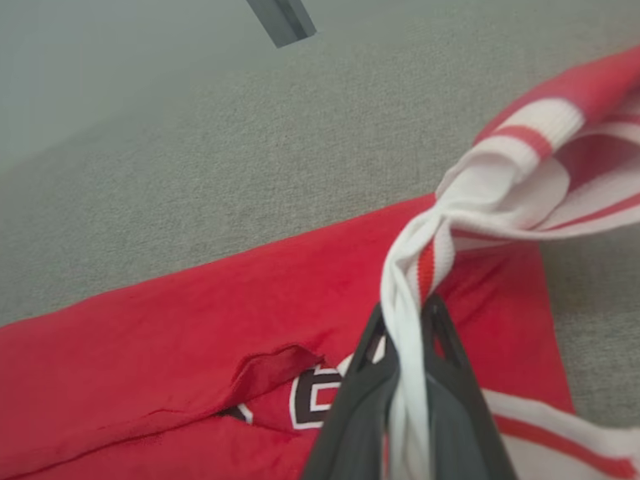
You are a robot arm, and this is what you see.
How far does the camera sit from the spot at (44, 24)? Round it. 72 centimetres.
Tell me how far into the scene the spot at (296, 146) sits, measured from the camera. Round it. 26 centimetres.
How much farther from the camera is the spot at (543, 304) than the spot at (441, 317)? Round it. 5 centimetres.
